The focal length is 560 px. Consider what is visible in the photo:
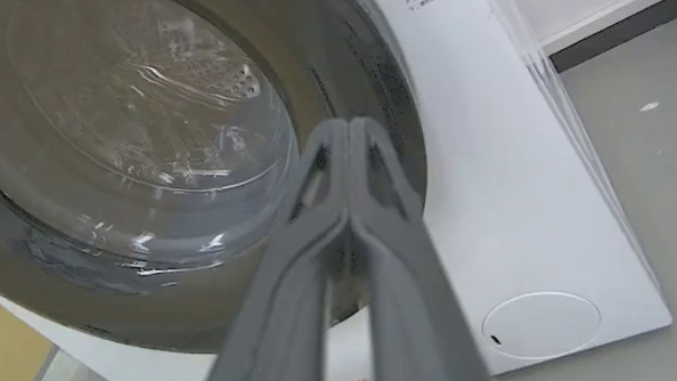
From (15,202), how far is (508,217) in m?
0.460

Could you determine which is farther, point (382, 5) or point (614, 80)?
point (614, 80)

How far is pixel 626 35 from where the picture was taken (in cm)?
89.9

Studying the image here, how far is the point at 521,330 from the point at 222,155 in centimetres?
34.4

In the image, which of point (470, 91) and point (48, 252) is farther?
point (48, 252)

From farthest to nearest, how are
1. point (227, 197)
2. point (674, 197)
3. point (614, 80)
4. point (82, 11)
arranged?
point (614, 80) → point (674, 197) → point (227, 197) → point (82, 11)

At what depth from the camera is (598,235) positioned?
493mm

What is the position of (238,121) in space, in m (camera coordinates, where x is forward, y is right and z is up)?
(0.493, -0.088, 0.061)

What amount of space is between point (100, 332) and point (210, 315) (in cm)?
13.0

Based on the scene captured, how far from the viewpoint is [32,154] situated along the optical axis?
1.723 ft

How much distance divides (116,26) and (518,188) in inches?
13.77

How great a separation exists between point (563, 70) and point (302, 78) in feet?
2.401

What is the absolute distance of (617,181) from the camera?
750mm

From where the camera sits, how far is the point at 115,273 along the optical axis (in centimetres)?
57.8

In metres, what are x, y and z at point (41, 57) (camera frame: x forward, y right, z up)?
(0.458, -0.250, 0.111)

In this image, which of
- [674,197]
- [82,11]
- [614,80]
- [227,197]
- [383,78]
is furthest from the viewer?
[614,80]

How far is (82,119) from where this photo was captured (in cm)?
51.0

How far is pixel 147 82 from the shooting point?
47.7 centimetres

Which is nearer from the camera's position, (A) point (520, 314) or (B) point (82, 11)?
(B) point (82, 11)

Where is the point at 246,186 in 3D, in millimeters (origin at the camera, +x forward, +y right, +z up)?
(538, -87, 5)

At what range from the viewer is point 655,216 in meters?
0.688

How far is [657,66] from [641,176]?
220 mm

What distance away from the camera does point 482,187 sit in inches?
18.34
